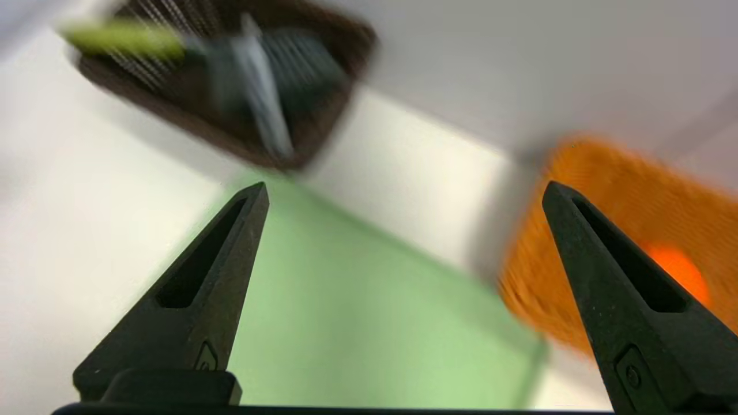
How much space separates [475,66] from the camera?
371 mm

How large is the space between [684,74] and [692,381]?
303 millimetres

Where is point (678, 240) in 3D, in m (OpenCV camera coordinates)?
(0.316, 0.031, 0.381)

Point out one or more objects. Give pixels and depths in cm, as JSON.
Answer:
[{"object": "green tray", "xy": [357, 323], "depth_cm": 38.1}]

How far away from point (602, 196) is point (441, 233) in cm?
17.3

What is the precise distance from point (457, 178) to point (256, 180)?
24.1 cm

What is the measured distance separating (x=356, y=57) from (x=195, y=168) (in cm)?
23.4

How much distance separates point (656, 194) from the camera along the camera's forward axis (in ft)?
1.190

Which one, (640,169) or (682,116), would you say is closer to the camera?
(682,116)

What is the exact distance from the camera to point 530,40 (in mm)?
316

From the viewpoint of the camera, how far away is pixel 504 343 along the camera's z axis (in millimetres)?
372

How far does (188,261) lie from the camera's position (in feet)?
0.278

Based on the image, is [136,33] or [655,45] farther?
[136,33]

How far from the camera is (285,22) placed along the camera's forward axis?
44.1 cm

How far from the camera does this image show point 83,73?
384mm

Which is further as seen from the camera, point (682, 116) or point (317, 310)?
point (317, 310)

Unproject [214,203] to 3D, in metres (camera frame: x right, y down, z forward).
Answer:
(-0.184, -0.008, 0.436)

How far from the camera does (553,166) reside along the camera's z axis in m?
0.357
